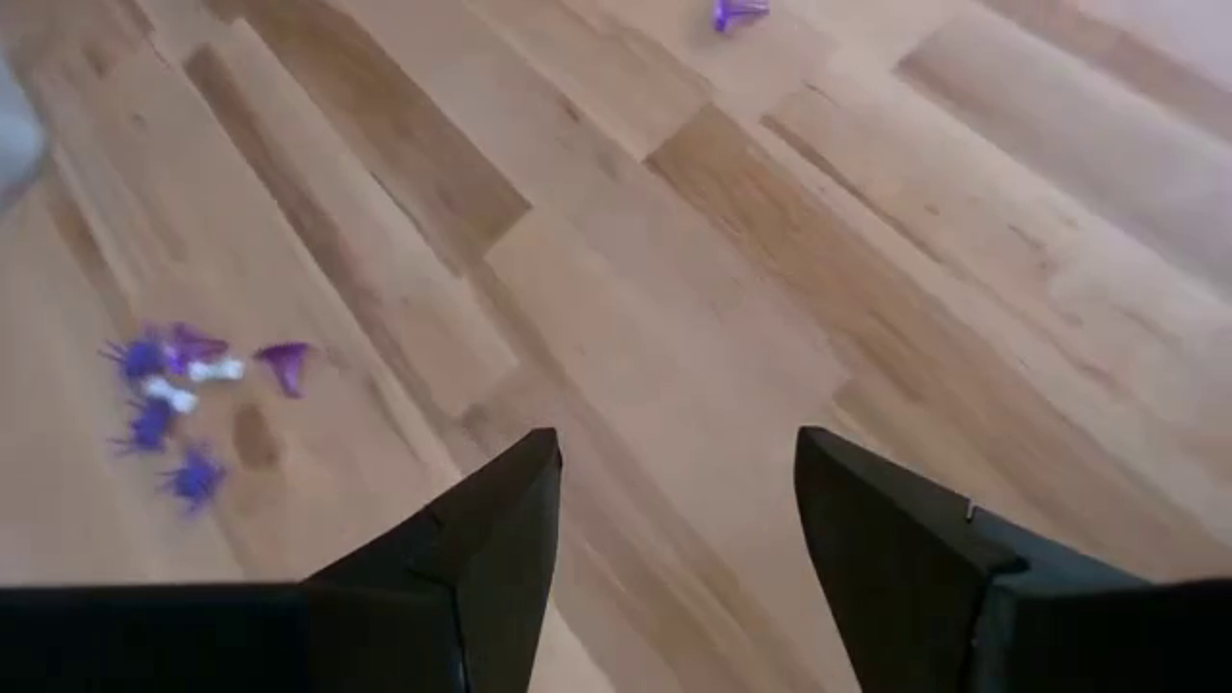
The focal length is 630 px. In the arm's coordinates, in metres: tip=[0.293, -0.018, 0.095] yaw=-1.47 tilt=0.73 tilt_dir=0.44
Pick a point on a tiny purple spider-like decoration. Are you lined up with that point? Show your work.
Tiny purple spider-like decoration: pixel (283, 355)
Where the gripper would land if lowered straight down: (750, 498)
Offset right in the image ≈ -0.193 m
Offset up in the image ≈ 0.063 m
Image right, in the arm's axes = (cos(yaw), sin(yaw)) = (cos(-1.47), sin(-1.47)) = (0.101, -0.995)
Image up, in the arm's axes = (-sin(yaw), cos(yaw)) = (0.995, 0.101)
Move = offset right × image right + offset up × image up = -0.193 × (0.101, -0.995) + 0.063 × (0.995, 0.101) = (0.043, 0.198) m
Target = tip + move = (0.293, -0.018) + (0.043, 0.198) = (0.336, 0.180) m
Distance to move = √(0.043² + 0.198²) = 0.203 m
Lined up (within 0.02 m)? 0.203 ≥ 0.02, so no
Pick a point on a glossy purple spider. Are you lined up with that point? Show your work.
Glossy purple spider: pixel (195, 480)
Where the gripper would land if lowered straight down: (750, 498)
Offset right in the image ≈ -0.228 m
Offset up in the image ≈ 0.010 m
Image right, in the arm's axes = (cos(yaw), sin(yaw)) = (cos(-1.47), sin(-1.47)) = (0.101, -0.995)
Image up, in the arm's axes = (-sin(yaw), cos(yaw)) = (0.995, 0.101)
Move = offset right × image right + offset up × image up = -0.228 × (0.101, -0.995) + 0.010 × (0.995, 0.101) = (-0.013, 0.228) m
Target = tip + move = (0.293, -0.018) + (-0.013, 0.228) = (0.280, 0.210) m
Distance to move = √((-0.013)² + 0.228²) = 0.228 m
Lined up (within 0.02 m)? 0.228 ≥ 0.02, so no
